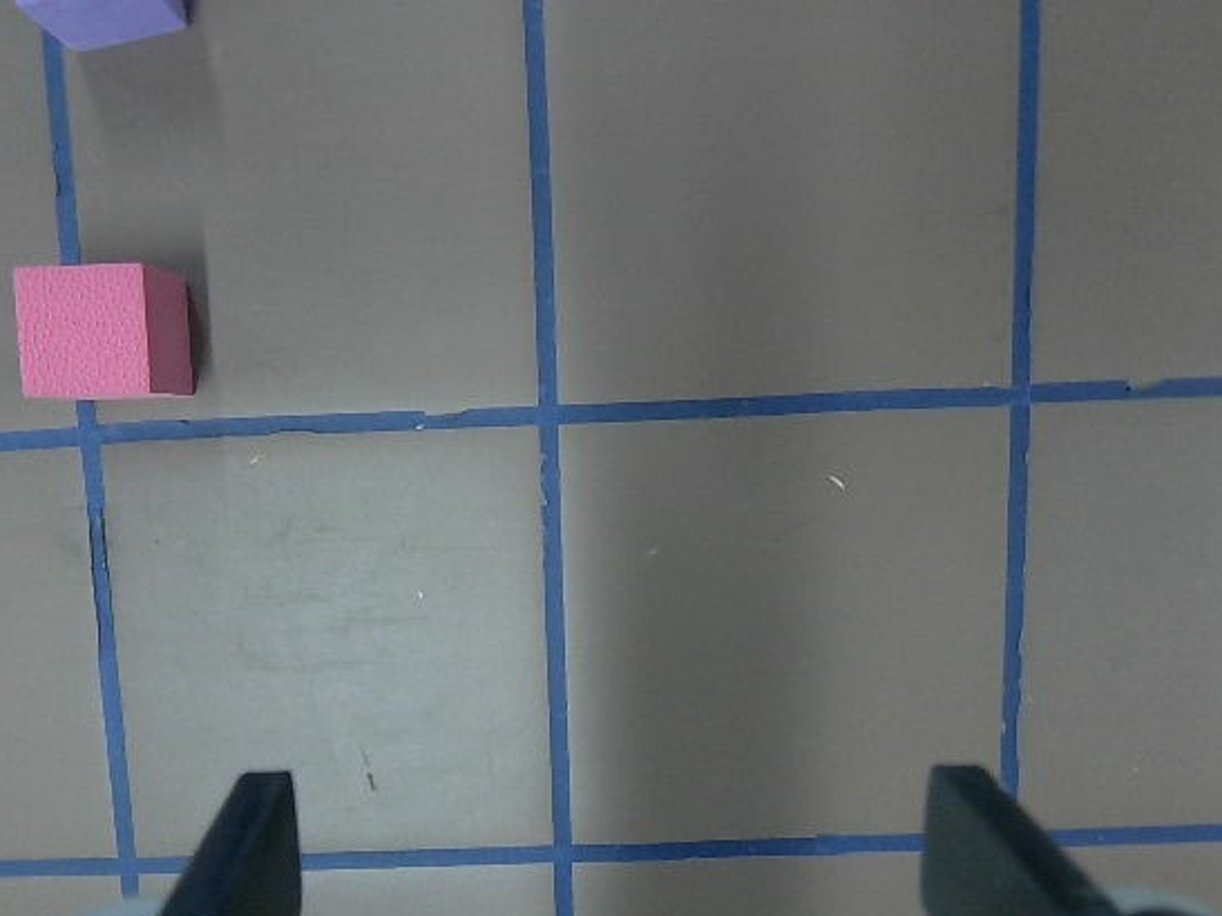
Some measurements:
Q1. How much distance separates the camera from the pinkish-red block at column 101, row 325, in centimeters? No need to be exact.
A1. 47

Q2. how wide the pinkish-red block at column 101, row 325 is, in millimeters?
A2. 77

